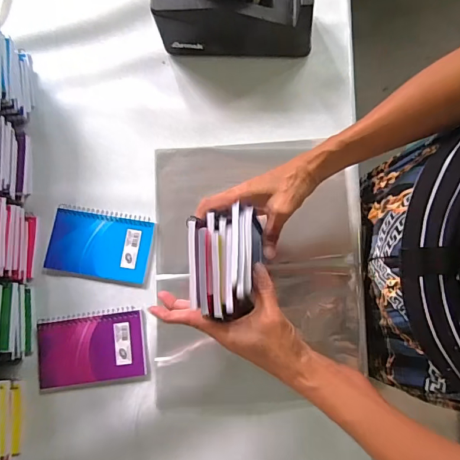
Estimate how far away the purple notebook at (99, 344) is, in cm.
48.9
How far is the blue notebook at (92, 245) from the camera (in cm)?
50.9
